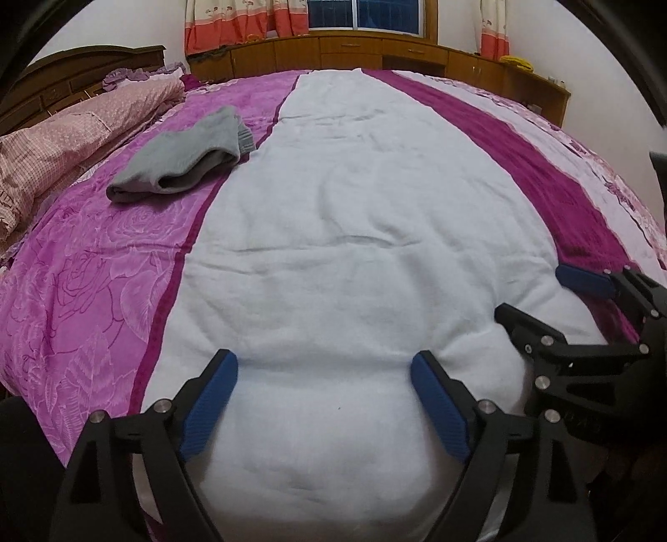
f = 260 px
1. What's the additional depth of the surface at <329, 81> compared with the surface at <164, 412>, in centimetres? Return JSON.
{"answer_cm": 55.4}
2. Can you tell me which is farther away, the surface at <386, 479> or the surface at <428, 119>? Return JSON.
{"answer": "surface at <428, 119>"}
3. At what distance from the camera does the surface at <302, 493> appear, in centimetres? Return JSON.
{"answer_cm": 6.5}
4. How far off is the surface at <151, 209> from whoever took this picture, in centimetres? Return JSON.
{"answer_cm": 18.4}
5. From this vantage point, how far off is the surface at <302, 242>, in centimetres? Return JSON.
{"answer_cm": 14.4}
